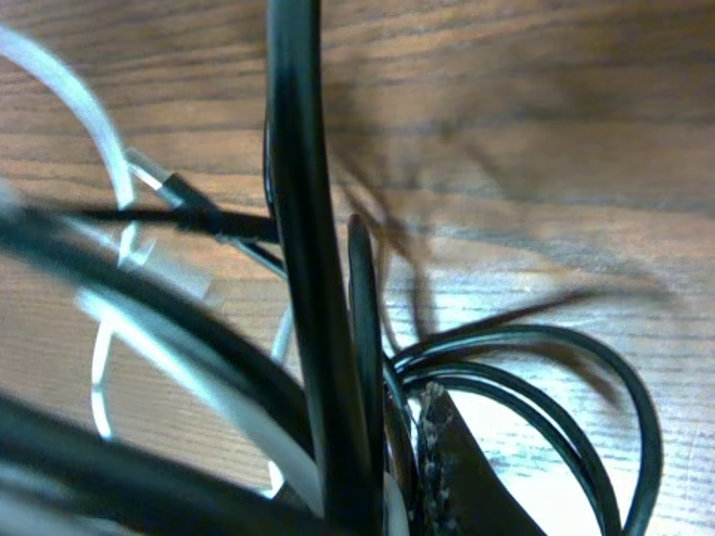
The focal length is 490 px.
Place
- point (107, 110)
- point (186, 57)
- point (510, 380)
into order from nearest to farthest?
point (510, 380)
point (186, 57)
point (107, 110)

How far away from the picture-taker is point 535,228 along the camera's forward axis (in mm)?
153

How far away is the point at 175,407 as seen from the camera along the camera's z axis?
9.33 inches

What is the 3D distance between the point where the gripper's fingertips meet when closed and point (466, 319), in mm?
82

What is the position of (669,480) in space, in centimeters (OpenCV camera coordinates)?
(10.0, 6.8, 15.0)

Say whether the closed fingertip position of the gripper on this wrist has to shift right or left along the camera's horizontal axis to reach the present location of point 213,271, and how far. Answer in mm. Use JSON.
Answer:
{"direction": "left", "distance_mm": 65}

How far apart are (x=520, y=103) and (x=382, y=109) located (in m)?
0.046

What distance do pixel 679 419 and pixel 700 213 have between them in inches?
2.52

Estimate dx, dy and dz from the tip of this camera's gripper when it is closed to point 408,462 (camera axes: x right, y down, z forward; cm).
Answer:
(1.4, 3.2, 6.9)

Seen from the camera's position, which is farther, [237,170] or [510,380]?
[237,170]

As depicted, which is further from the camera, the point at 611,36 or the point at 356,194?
the point at 356,194

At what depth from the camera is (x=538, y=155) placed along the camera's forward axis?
0.487 feet

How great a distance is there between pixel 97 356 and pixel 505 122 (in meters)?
0.227

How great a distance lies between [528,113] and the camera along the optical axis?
14.7cm

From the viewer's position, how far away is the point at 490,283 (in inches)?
6.38

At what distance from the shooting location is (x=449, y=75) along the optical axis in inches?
6.09

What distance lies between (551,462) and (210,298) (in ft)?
0.494

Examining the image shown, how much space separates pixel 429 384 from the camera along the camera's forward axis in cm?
17.1

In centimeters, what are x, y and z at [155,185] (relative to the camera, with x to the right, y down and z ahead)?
(-8.8, -3.6, 21.5)

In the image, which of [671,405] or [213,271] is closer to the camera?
[671,405]

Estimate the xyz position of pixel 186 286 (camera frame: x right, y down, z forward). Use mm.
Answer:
(-76, 8, 218)

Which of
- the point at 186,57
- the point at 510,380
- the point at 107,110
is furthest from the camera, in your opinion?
the point at 107,110

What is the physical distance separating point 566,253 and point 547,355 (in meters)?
0.035

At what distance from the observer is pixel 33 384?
281 mm

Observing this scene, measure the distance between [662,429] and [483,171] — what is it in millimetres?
100

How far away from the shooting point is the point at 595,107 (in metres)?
0.139

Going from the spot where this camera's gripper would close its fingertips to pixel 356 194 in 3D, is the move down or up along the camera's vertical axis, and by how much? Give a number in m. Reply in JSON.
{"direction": "up", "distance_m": 0.061}
